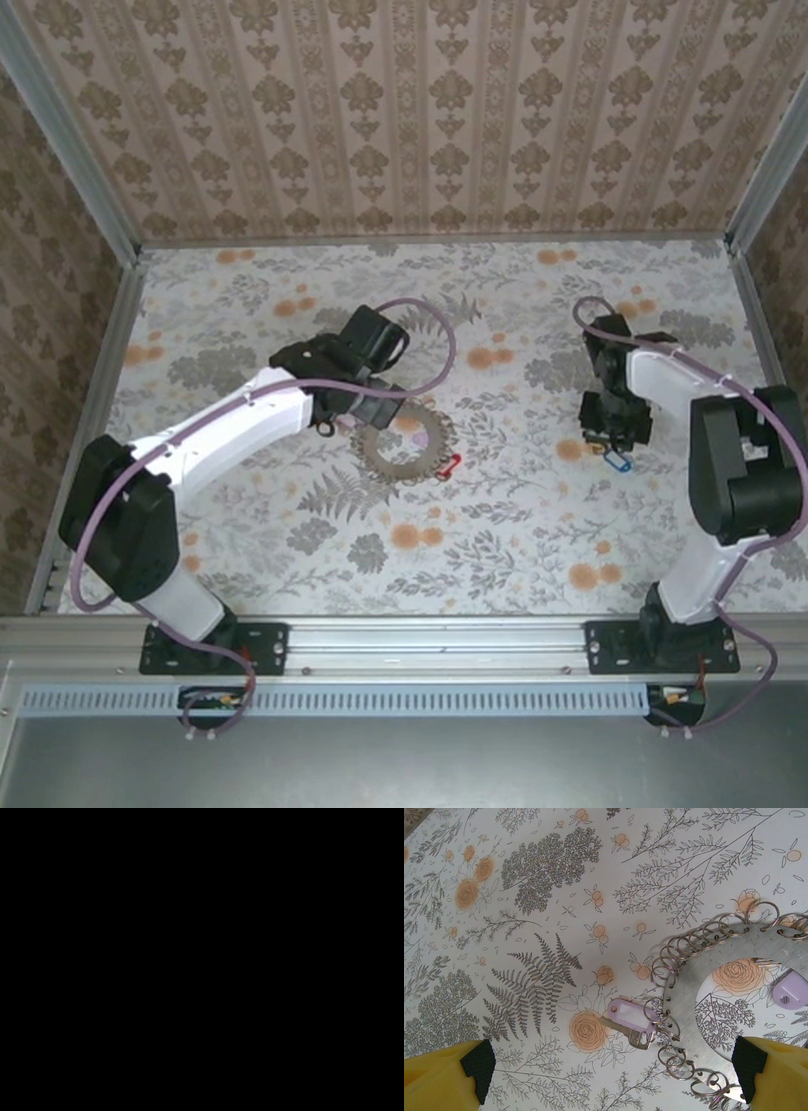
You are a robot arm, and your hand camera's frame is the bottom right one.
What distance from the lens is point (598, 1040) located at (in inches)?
9.39

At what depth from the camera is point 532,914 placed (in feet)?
0.911

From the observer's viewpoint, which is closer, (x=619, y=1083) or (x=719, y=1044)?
(x=719, y=1044)

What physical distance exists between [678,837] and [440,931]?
320 mm

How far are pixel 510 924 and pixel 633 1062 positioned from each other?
204 millimetres

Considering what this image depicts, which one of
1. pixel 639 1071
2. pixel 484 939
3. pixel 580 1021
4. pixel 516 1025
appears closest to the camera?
pixel 639 1071

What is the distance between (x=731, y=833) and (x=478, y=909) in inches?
11.43

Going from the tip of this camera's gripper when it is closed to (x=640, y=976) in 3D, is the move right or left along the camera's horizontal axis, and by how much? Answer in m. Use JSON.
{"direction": "right", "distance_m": 0.028}

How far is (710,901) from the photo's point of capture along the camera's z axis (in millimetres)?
212

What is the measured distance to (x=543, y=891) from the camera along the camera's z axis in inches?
10.83

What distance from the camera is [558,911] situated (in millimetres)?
266

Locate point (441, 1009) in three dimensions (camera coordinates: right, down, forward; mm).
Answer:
(-218, 65, 319)

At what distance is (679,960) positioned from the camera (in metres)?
0.213

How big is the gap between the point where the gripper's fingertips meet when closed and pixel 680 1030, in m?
0.133

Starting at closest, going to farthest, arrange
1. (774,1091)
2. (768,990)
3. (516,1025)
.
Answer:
1. (774,1091)
2. (768,990)
3. (516,1025)

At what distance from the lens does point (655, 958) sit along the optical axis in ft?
0.738

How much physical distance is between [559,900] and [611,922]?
0.066 meters

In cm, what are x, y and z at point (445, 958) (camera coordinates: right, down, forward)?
(-21.5, -0.3, 32.3)

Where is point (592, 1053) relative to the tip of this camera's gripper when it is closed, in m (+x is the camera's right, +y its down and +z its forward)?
(-0.017, 0.057, 0.146)

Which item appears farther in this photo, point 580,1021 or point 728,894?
point 580,1021

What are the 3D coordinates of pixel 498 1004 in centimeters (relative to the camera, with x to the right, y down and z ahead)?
(-12.8, 5.1, 28.5)

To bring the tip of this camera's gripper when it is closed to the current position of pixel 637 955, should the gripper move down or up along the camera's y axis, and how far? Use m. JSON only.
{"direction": "up", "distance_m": 0.039}

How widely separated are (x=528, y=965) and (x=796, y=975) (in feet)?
0.814

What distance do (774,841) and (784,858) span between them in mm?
16

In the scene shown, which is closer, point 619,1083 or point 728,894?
point 728,894

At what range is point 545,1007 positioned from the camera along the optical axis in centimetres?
26.2

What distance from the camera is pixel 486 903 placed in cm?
30.4
